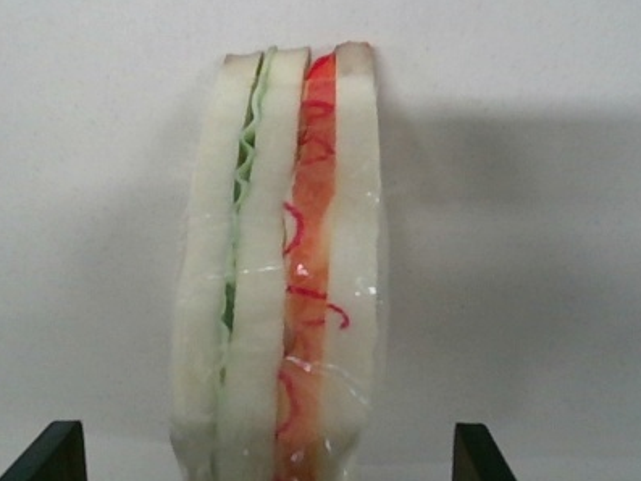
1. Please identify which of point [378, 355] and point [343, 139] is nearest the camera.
The closer one is point [343, 139].
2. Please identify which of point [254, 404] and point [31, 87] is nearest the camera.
The closer one is point [254, 404].
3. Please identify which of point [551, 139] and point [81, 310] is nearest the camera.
The closer one is point [551, 139].
